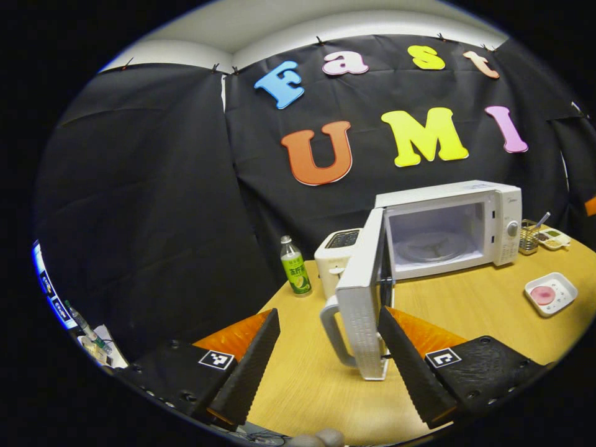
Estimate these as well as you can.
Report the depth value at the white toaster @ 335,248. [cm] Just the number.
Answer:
45.9
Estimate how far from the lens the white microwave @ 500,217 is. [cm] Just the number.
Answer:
28.0
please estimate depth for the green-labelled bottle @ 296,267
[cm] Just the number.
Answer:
52.4
